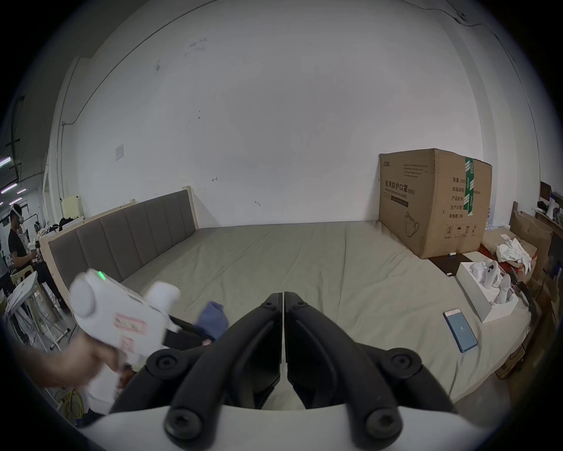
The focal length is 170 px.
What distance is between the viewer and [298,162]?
1101 mm

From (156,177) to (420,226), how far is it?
80.15 inches

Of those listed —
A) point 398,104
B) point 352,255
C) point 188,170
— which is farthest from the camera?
point 188,170

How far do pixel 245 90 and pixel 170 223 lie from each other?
111.0 centimetres

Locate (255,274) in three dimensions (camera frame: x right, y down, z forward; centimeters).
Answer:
(-10.4, 19.5, 65.0)

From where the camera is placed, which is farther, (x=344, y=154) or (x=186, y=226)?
(x=186, y=226)

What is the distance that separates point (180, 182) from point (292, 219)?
1.025m

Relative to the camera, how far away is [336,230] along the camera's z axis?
1022 millimetres

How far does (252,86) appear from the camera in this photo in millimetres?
937

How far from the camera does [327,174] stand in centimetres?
110.2

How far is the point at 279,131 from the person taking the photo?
104.0cm

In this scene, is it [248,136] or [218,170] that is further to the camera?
[218,170]

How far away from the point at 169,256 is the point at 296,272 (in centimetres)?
76.9

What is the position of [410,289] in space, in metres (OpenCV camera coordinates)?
(0.450, 0.222, 0.435)

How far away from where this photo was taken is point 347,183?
1.100 meters

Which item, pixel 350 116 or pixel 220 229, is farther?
pixel 220 229

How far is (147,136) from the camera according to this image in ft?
3.758

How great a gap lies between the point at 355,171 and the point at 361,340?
3.454 feet

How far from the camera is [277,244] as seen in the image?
902 millimetres

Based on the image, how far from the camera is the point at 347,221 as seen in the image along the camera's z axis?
1.150 meters

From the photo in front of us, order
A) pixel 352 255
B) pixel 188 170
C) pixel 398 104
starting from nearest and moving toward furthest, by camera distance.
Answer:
pixel 352 255 < pixel 398 104 < pixel 188 170

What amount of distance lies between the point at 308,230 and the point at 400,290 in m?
0.685

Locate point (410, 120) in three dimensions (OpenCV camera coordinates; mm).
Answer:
(982, -796, 841)
